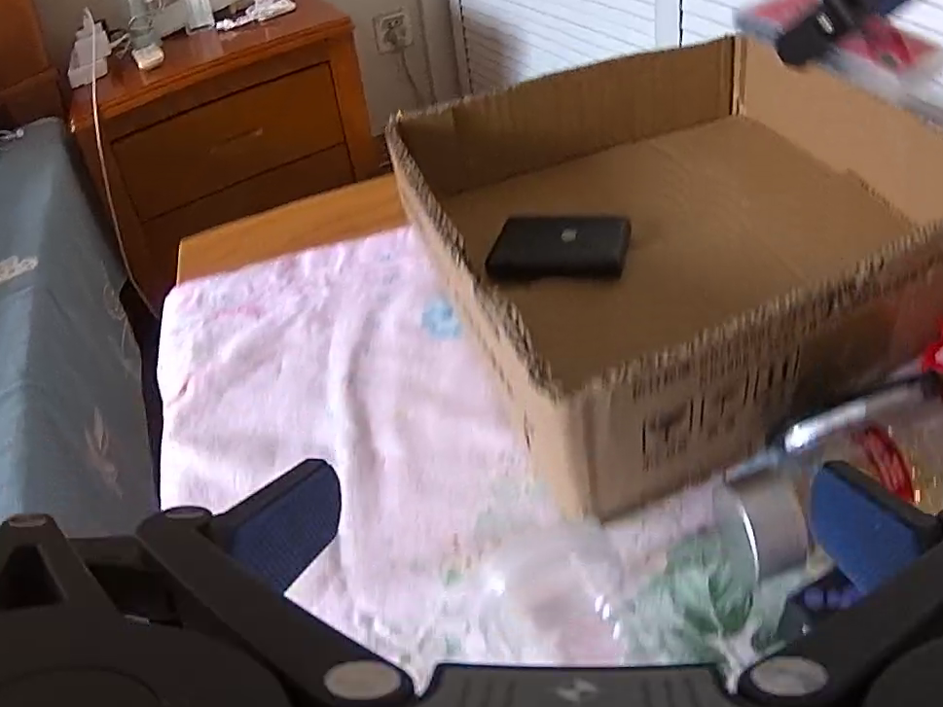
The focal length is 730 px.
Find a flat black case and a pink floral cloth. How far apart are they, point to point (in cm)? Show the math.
Flat black case: at (557, 248), depth ≈ 35.8 cm
Pink floral cloth: at (311, 363), depth ≈ 34.5 cm
Difference across the image ≈ 13.5 cm
Depth difference = 35.8 - 34.5 = 1.3 cm
Distance = √(difference across the image² + depth difference²) = √(13.5² + 1.3²) = 13.6 cm
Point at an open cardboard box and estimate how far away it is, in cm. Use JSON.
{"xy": [778, 343], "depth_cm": 25.0}
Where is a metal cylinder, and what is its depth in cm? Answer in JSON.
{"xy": [768, 523], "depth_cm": 21.8}
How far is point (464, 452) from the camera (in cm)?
29.9
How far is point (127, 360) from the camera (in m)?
0.83
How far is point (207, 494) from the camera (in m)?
0.28
